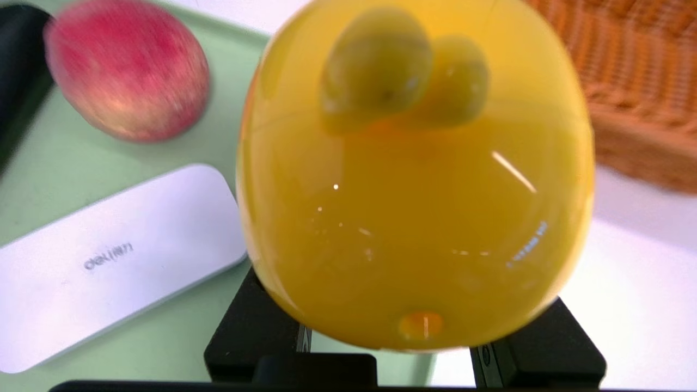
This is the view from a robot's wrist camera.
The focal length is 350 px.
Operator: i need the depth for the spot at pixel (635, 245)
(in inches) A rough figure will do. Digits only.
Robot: 10
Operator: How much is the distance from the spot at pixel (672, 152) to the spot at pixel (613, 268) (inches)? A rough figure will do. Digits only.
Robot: 4
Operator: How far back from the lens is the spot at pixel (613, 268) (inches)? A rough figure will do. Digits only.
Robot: 9
